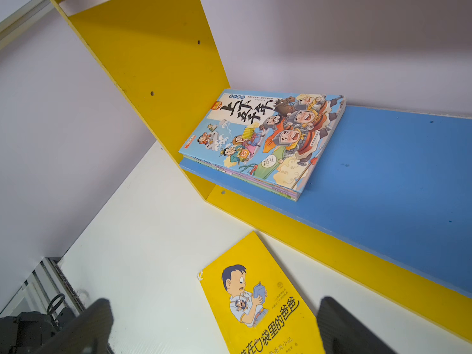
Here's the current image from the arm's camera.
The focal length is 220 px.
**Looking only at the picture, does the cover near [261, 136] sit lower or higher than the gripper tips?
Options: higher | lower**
higher

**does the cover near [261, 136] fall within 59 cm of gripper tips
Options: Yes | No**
Yes

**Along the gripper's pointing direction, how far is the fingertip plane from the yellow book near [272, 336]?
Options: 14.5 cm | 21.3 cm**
14.5 cm

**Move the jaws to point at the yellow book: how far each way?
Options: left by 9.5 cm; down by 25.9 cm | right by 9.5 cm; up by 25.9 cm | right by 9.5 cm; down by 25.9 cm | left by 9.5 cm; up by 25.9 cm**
right by 9.5 cm; down by 25.9 cm

